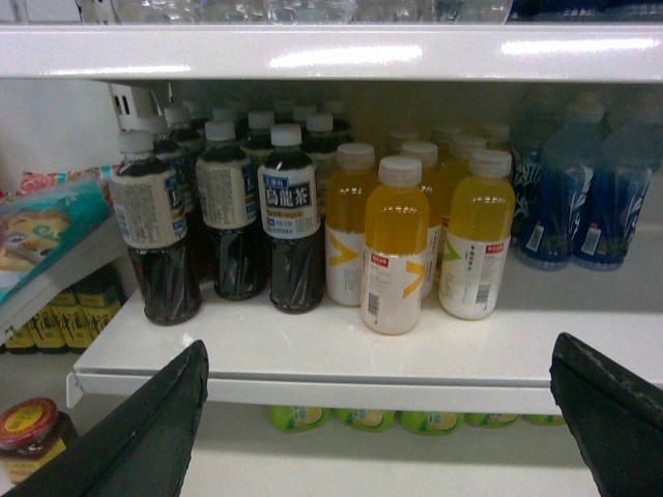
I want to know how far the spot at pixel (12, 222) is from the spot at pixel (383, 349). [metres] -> Around 0.435 meters.
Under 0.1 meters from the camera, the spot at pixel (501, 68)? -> No.
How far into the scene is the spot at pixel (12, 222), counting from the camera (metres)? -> Around 0.461 meters.
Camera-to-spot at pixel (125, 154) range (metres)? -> Around 0.385 meters.
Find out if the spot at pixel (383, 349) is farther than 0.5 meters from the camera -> No.
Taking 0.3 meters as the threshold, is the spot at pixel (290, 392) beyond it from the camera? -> Yes.
